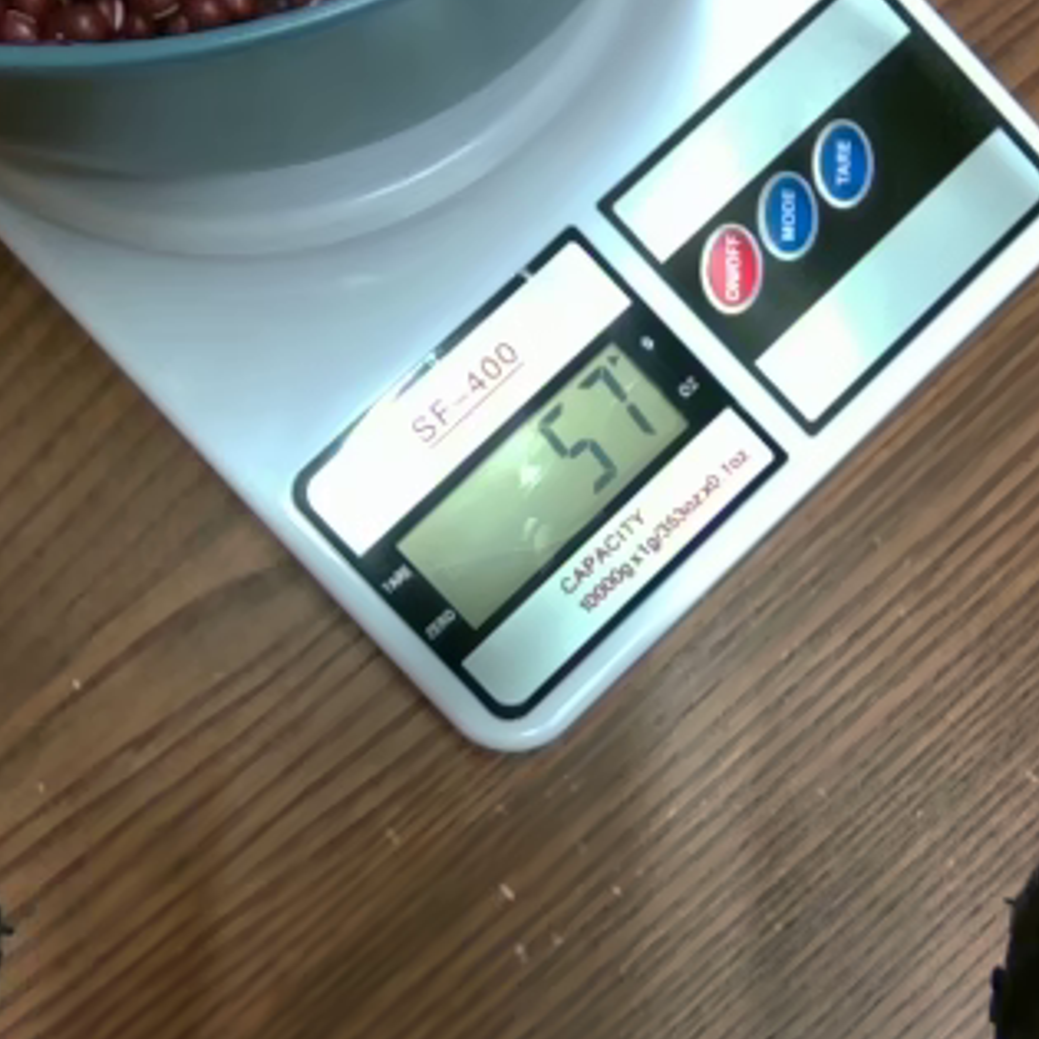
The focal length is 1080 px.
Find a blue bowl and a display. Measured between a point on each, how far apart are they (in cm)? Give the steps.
Blue bowl: at (291, 87), depth ≈ 12.1 cm
Display: at (585, 446), depth ≈ 18.3 cm
Offset across the image ≈ 5.2 cm
Depth offset = 18.3 - 12.1 = 6.2 cm
Total distance = sqrt(offset across the image^2 + depth offset^2) = sqrt(5.2^2 + 6.2^2) = 8.1 cm
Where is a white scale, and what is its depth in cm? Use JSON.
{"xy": [526, 341], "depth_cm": 18.3}
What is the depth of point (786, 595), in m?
0.199
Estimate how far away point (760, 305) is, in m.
0.188
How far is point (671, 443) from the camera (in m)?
0.185
